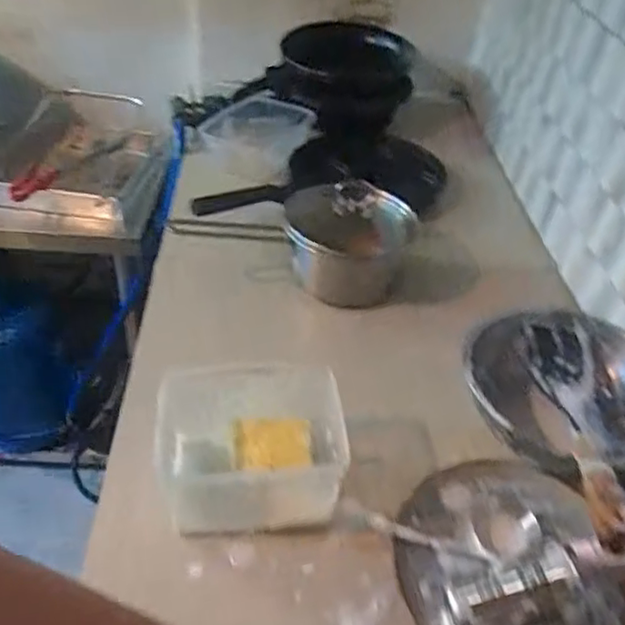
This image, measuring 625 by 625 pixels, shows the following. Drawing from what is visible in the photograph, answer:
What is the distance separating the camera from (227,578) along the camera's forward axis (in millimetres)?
546

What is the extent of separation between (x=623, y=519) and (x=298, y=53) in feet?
3.203

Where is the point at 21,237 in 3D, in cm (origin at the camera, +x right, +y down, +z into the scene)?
(-52.0, -13.3, 113.0)

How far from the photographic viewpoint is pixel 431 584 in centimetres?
53.0

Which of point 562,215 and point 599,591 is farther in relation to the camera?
point 562,215

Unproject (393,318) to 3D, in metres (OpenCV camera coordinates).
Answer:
(0.109, 0.009, 0.848)

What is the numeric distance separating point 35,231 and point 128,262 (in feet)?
0.545

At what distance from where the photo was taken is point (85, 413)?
1396 millimetres

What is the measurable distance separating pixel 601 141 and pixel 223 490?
25.66 inches

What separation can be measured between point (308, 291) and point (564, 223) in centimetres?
38.8

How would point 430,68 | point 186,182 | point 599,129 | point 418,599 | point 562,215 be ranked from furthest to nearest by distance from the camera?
point 430,68 > point 186,182 > point 562,215 > point 599,129 > point 418,599

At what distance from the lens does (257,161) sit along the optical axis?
1.093 meters

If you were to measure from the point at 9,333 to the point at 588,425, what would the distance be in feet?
3.762

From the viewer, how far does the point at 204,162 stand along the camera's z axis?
3.654 ft

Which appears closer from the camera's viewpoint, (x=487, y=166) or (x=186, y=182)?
(x=487, y=166)

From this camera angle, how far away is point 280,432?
63.2 centimetres

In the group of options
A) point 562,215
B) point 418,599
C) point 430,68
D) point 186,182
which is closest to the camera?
point 418,599

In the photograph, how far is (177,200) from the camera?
1131mm

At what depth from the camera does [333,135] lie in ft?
3.874

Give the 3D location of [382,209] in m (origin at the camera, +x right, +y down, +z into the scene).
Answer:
(0.089, -0.131, 0.802)

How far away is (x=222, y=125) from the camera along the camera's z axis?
112.3 cm

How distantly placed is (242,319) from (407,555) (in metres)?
0.438

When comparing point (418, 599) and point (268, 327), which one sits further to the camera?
point (268, 327)
